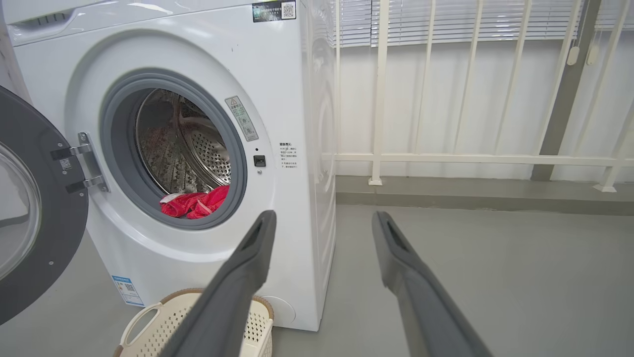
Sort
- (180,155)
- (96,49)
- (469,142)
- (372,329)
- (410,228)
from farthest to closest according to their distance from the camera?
1. (469,142)
2. (410,228)
3. (180,155)
4. (372,329)
5. (96,49)

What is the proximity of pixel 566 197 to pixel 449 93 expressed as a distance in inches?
28.79

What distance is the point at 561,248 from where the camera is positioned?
83.0cm

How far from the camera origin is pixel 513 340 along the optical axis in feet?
1.819

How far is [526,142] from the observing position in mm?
1212

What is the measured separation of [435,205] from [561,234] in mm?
469

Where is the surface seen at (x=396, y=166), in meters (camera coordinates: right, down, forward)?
(0.447, -0.061, 1.354)

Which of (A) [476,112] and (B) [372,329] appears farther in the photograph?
(A) [476,112]

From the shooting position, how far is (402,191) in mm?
1219

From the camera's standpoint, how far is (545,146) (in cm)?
118.2

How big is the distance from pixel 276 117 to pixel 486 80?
1.192 meters

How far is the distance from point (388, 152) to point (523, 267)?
0.742 metres

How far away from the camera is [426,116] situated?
1222 millimetres

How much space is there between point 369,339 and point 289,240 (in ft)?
1.107

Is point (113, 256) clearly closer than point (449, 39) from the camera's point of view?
Yes

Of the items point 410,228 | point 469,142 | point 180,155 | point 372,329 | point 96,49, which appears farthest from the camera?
point 469,142

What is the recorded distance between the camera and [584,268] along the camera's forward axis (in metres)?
0.732

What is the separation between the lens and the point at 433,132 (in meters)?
1.244

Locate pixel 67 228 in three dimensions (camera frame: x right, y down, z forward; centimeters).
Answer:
(-52.8, 10.8, 49.3)

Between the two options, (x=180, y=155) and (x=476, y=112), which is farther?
(x=476, y=112)

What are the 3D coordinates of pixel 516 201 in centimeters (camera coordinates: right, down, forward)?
(93.8, 10.9, 110.7)

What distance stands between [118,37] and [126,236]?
1.452ft

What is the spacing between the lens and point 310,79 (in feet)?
1.408
